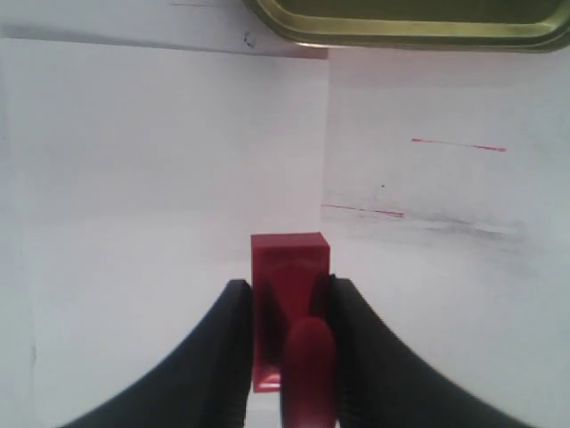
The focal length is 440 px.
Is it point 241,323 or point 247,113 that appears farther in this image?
point 247,113

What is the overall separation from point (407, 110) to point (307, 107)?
39 millimetres

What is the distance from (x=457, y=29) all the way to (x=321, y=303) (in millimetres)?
113

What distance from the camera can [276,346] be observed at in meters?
0.11

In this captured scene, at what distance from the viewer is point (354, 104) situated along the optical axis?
0.17 meters

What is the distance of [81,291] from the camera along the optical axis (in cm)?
17.1

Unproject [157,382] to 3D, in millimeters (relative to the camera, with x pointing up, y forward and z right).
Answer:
(-30, 70, -20)

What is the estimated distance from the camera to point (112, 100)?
0.15 meters

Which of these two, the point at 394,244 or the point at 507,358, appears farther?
the point at 507,358

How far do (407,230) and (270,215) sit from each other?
0.187ft

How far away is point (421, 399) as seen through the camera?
2.59 inches

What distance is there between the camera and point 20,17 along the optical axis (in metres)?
0.14

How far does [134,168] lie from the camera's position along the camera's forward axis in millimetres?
161

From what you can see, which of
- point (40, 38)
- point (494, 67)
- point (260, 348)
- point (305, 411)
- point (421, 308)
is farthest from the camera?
point (421, 308)

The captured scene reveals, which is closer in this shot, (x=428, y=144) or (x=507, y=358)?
(x=428, y=144)

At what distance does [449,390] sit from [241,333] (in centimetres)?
4.3

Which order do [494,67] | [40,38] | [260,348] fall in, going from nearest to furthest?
[260,348], [40,38], [494,67]

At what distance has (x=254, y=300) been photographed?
113 millimetres

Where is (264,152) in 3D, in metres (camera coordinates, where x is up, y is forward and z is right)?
(0.016, 0.164, -0.007)

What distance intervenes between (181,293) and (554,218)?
158 mm

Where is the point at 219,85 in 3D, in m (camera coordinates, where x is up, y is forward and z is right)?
(0.039, 0.157, -0.023)

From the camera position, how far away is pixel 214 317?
0.307ft

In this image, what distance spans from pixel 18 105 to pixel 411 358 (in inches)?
5.79
